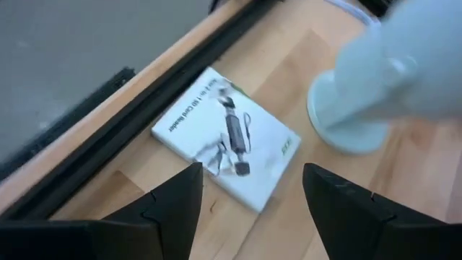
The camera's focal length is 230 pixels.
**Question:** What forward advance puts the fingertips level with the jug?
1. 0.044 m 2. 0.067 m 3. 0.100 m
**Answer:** 2.

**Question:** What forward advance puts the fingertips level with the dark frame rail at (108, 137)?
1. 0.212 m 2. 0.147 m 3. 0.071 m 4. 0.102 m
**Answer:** 3.

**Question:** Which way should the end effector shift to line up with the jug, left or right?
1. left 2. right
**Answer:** 2.

